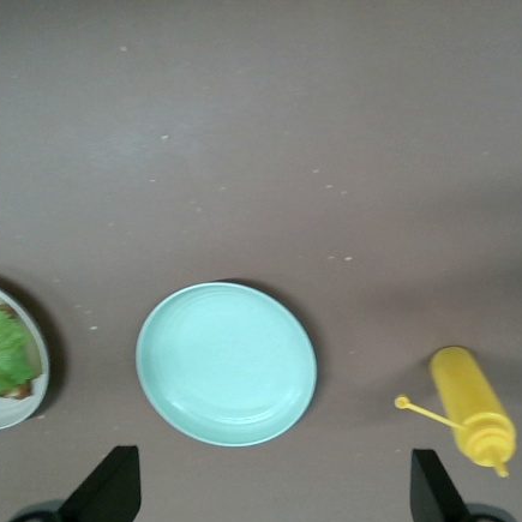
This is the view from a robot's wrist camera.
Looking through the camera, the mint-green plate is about 532mm away.
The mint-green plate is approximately 201mm in width.
